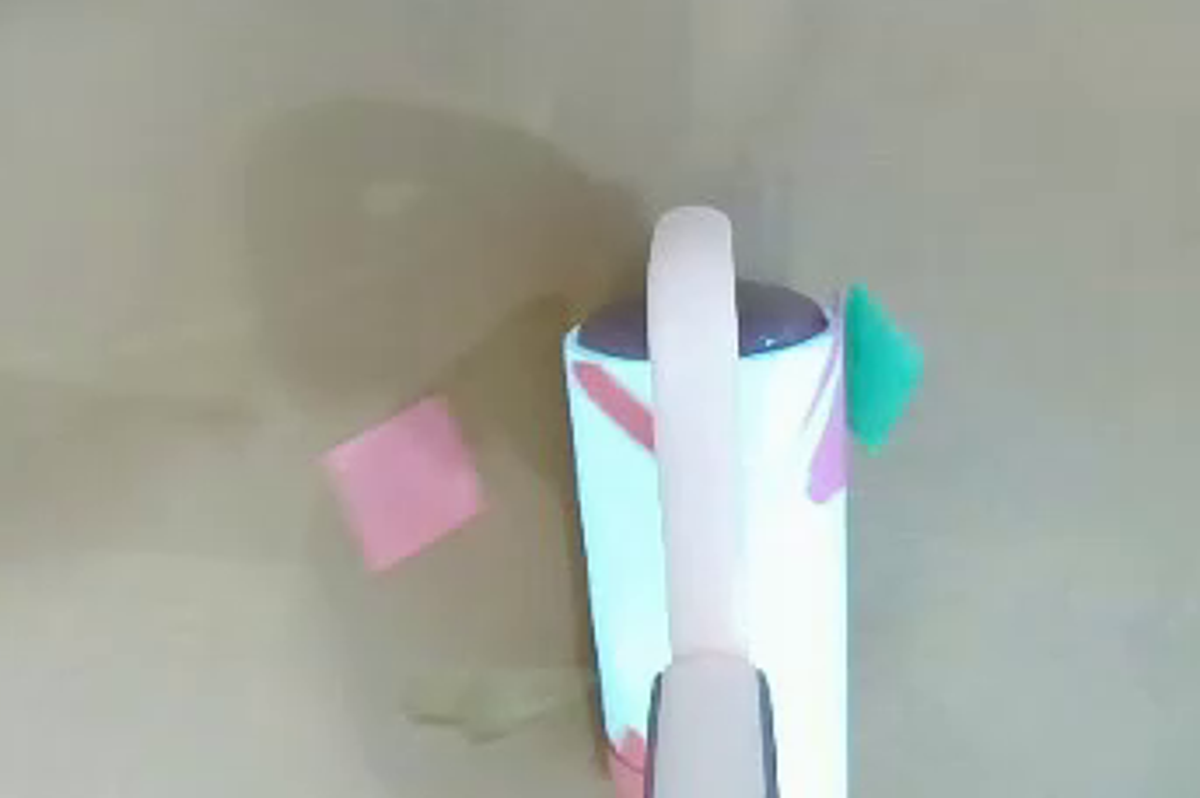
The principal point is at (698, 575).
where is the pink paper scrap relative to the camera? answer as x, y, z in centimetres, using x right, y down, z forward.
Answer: [-5.1, -1.7, 21.4]
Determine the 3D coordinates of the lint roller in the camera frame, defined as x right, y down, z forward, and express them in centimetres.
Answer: [0.1, -0.4, 16.0]
